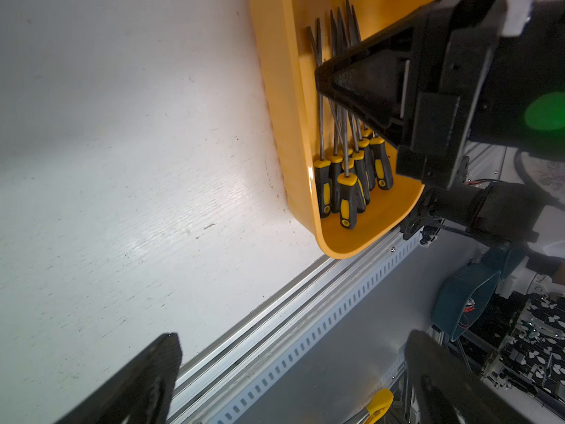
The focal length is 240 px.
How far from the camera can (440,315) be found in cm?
60.1

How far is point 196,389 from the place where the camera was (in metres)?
0.267

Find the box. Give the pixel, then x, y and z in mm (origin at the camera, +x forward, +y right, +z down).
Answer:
[281, 92], at (164, 0, -78)

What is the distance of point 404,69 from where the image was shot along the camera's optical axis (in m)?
0.130

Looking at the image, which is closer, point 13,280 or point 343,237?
point 13,280

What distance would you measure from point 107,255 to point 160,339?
0.121 metres

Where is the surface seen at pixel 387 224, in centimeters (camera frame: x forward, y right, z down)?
(24.9, 11.3, 1.3)

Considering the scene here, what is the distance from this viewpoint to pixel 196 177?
7.59 inches

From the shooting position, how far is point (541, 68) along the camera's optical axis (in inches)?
3.63

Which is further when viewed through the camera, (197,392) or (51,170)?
(197,392)

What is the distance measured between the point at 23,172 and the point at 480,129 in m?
0.246

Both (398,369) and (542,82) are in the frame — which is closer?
(542,82)

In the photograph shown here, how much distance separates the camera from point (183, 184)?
0.622 feet

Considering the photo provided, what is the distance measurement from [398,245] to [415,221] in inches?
1.87

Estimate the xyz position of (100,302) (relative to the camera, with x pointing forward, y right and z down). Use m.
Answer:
(0.187, -0.136, 0.063)

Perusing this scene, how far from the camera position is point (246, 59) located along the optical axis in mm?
182

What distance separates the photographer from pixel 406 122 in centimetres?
12.8

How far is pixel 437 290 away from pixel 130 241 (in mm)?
691
